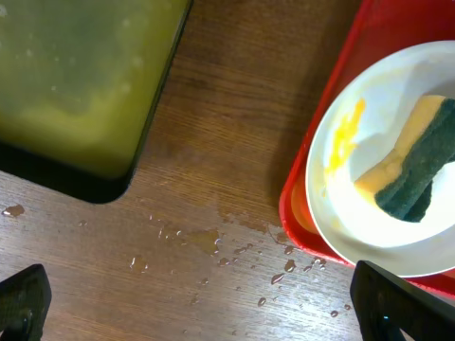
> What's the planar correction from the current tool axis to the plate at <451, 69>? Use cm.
19.2 centimeters to the right, 3.9 centimeters up.
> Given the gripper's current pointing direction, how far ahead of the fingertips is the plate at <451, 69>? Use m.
Approximately 0.174 meters.
